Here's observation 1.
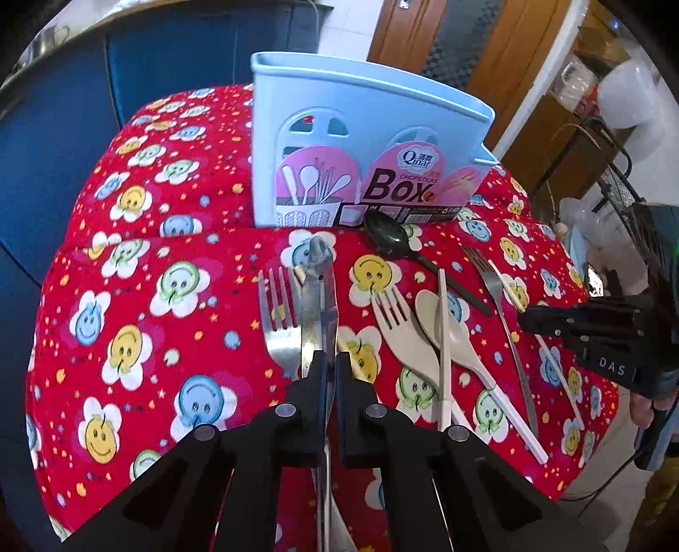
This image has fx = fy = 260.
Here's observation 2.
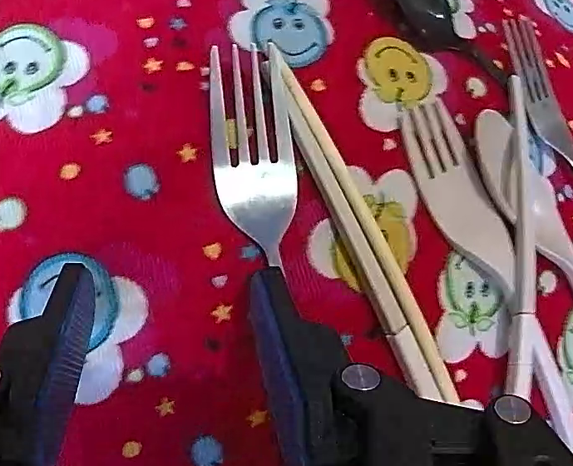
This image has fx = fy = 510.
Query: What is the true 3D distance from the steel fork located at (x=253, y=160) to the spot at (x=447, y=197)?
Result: Around 0.065 meters.
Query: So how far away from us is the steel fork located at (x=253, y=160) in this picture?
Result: Around 0.143 meters.
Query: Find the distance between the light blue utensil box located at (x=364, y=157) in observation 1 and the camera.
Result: Around 0.138 meters.
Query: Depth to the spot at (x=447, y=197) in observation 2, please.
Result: Around 0.161 meters.
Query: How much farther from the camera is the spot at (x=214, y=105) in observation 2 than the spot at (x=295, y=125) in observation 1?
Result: 0.030 meters.
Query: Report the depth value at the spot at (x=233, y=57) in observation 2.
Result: Around 0.151 meters.
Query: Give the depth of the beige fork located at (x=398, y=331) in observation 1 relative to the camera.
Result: Around 0.151 meters.
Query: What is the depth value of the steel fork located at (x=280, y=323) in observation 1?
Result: Around 0.141 meters.
